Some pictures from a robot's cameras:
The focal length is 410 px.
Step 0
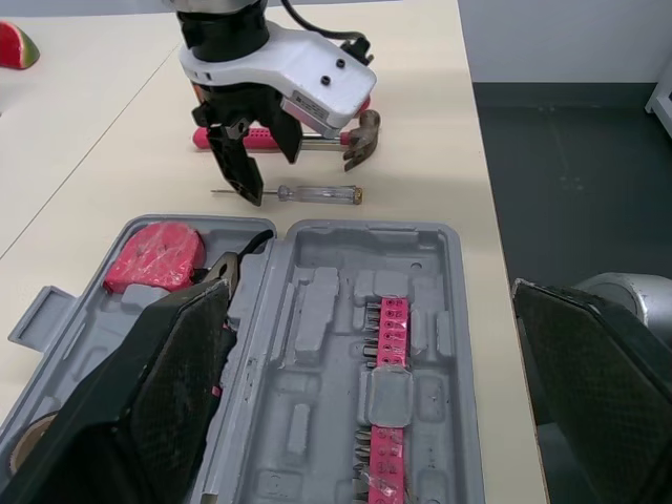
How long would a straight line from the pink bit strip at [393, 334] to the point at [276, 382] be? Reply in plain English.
That's roughly 7.1cm.
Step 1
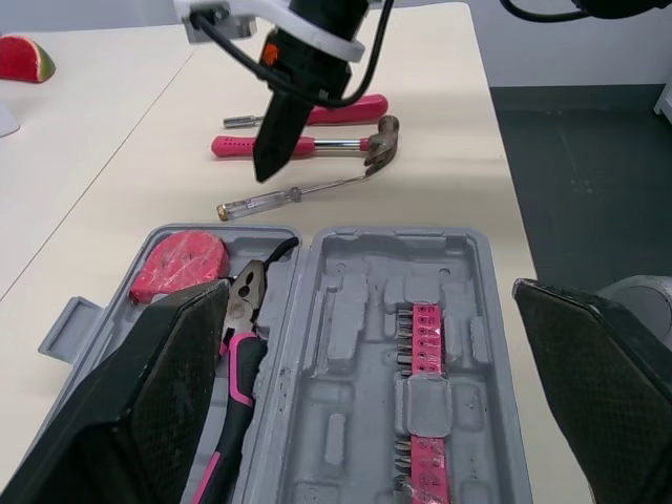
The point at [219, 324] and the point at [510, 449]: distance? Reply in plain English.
About 16.3cm apart.
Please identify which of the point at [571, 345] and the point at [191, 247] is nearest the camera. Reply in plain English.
Going with the point at [571, 345].
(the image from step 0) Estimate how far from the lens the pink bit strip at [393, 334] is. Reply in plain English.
Depth: 23.5cm.
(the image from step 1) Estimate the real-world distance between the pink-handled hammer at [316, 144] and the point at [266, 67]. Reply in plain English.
About 14.8cm, straight-line.
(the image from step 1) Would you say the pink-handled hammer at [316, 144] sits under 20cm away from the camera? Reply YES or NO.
NO
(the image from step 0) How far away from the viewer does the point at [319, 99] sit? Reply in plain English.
Depth: 22.2cm.
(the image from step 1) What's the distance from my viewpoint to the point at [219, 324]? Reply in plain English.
The point at [219, 324] sits about 9.4cm away.
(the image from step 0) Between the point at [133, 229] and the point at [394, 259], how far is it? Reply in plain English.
I get 19.4cm.
